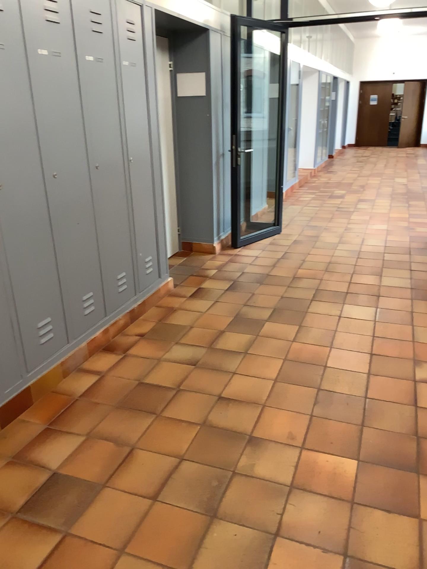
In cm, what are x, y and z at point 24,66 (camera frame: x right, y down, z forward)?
(-91, -102, 228)

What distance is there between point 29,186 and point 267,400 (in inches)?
65.7

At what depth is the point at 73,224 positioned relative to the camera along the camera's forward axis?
2.78m

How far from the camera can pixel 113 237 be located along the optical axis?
3225 mm

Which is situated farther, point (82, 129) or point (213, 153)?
point (213, 153)

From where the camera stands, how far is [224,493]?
1928mm

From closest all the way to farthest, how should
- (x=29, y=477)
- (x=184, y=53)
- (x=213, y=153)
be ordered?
1. (x=29, y=477)
2. (x=184, y=53)
3. (x=213, y=153)

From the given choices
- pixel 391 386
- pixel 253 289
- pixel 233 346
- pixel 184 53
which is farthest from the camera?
pixel 184 53

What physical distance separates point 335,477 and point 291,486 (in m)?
0.20

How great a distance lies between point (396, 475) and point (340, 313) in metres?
1.69

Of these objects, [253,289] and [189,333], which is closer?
[189,333]

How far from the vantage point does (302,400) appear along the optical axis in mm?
2525

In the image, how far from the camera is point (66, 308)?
282 cm

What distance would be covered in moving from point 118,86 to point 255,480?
2495mm

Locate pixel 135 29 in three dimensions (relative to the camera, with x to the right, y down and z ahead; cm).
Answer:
(-52, -168, 317)

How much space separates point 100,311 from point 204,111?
2514 millimetres

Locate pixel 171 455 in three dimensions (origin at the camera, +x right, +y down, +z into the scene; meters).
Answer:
(-0.19, 0.81, 2.15)

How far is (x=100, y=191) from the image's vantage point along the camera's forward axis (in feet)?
9.88

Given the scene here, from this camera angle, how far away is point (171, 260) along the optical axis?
4.85 metres

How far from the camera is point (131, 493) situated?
1.93 metres

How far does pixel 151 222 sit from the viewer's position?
368 centimetres

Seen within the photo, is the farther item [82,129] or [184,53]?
[184,53]

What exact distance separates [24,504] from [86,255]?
1.49m
